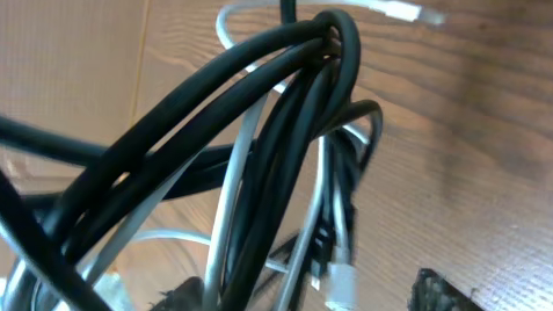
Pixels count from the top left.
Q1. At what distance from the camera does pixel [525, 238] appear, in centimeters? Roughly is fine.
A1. ~17 cm

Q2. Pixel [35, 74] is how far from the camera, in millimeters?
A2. ~658 mm

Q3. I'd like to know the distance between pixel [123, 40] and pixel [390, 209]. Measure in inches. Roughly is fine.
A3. ~25 in

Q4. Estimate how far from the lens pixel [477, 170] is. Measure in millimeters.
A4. ~194 mm

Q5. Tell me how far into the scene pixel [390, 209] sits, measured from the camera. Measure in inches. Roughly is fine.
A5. ~9 in

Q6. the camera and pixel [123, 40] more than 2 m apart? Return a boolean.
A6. False

